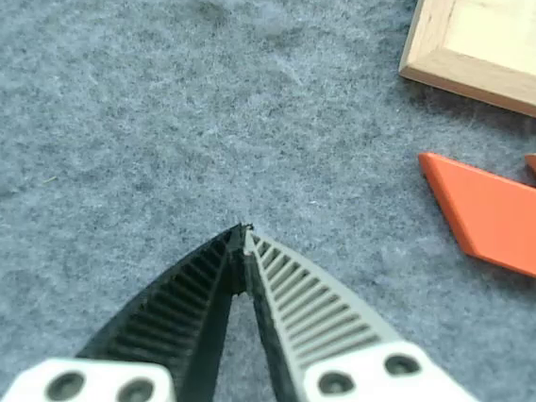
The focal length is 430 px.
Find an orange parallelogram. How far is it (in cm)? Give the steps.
Position in the image: (504, 222)
Edges: (481, 258), (509, 179)
Size in the image = √((509 - 481)² + (258 - 179)²) = 84 px
Actual size ≈ 2.5 cm
Distance = focal length × actual size / size in the image = 430 × 2.5 / 84 = 12.8 cm
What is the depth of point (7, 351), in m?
0.132
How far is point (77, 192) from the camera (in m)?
0.135
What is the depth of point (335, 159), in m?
0.137
